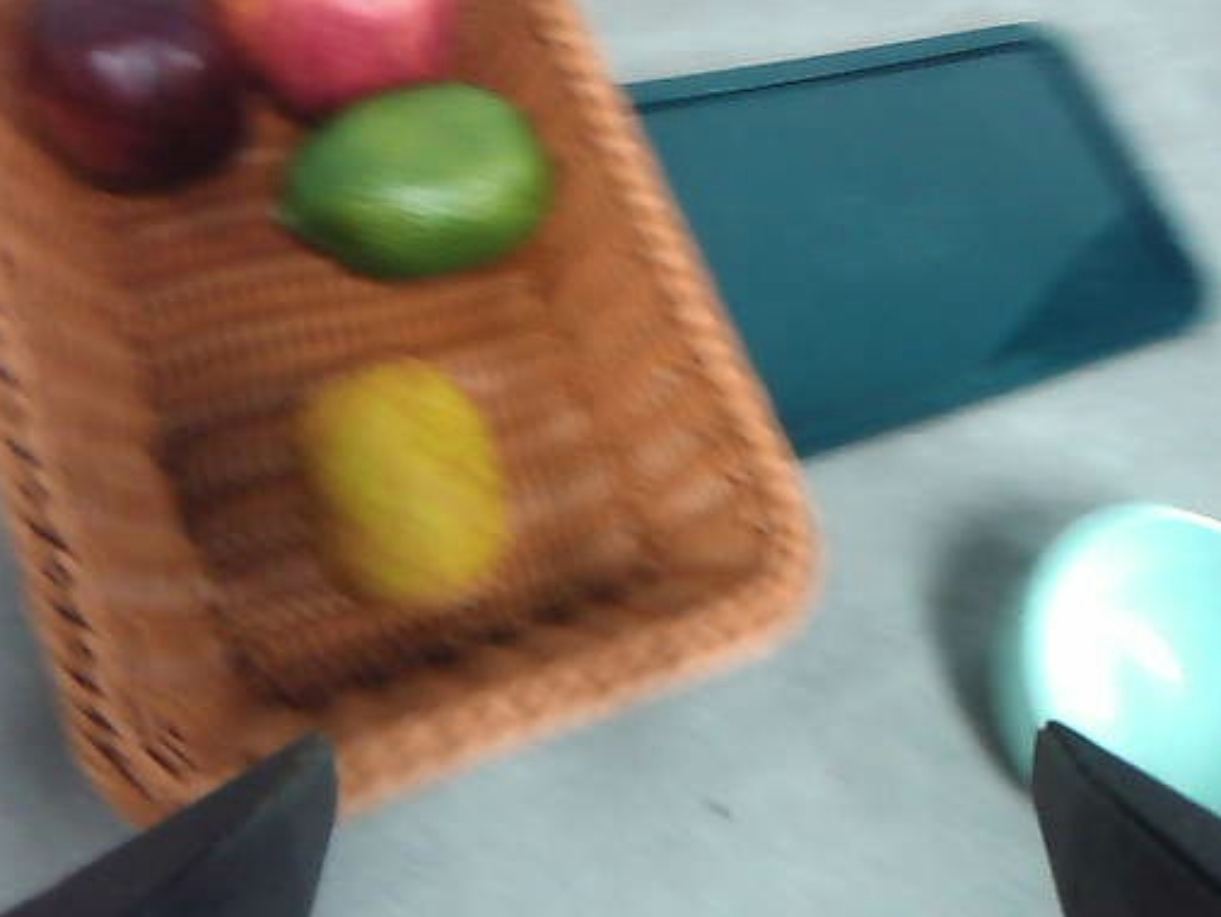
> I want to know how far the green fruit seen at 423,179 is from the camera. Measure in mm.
327mm.
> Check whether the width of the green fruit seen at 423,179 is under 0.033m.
No.
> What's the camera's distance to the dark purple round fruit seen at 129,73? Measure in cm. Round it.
31cm.
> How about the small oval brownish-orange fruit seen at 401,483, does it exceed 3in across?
No.
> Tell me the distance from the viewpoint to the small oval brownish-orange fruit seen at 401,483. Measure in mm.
294mm.
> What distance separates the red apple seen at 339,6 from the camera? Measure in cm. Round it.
32cm.
